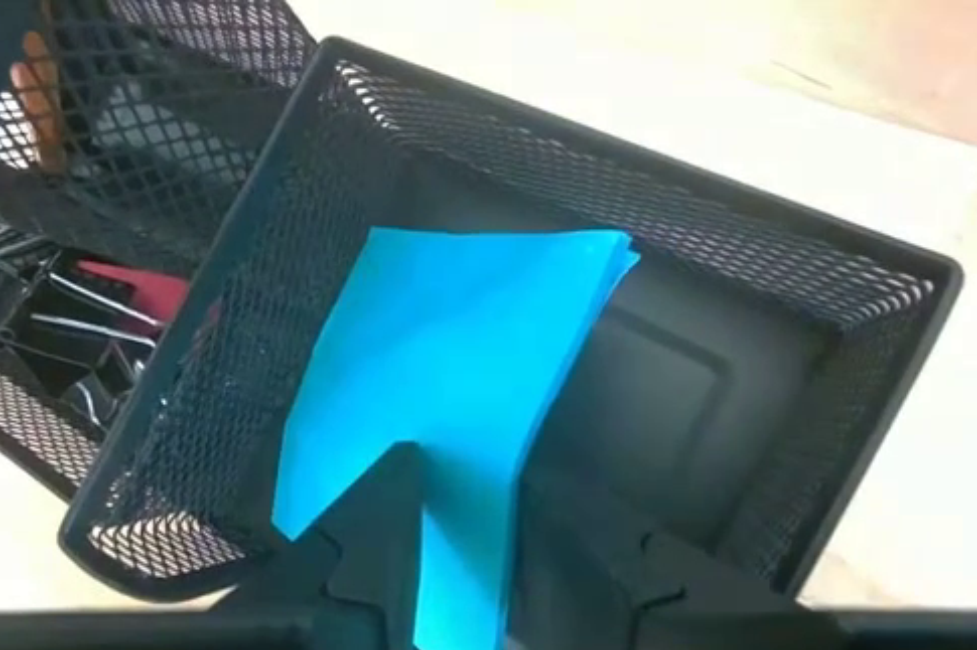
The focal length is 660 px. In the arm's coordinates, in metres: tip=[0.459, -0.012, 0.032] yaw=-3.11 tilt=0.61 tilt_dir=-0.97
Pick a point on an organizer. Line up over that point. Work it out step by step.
Organizer: at (818, 345)
Spot straight below the gripper: (522, 470)
Error right in the image ≈ 0.059 m
Error up in the image ≈ 0.025 m
Image right, in the arm's axes = (cos(yaw), sin(yaw)) = (cos(-3.11), sin(-3.11)) = (-1.000, -0.032)
Image up, in the arm's axes = (-sin(yaw), cos(yaw)) = (0.032, -1.000)
Move = error right · image right + error up · image up = 0.059 · (-1.000, -0.032) + 0.025 · (0.032, -1.000) = (-0.058, -0.027) m
Target = tip + move = (0.459, -0.012) + (-0.058, -0.027) = (0.401, -0.039) m
Length of the move = √((-0.058)² + (-0.027)²) = 0.064 m
Lined up before the move (within 0.02 m)? 0.064 ≥ 0.02, so no
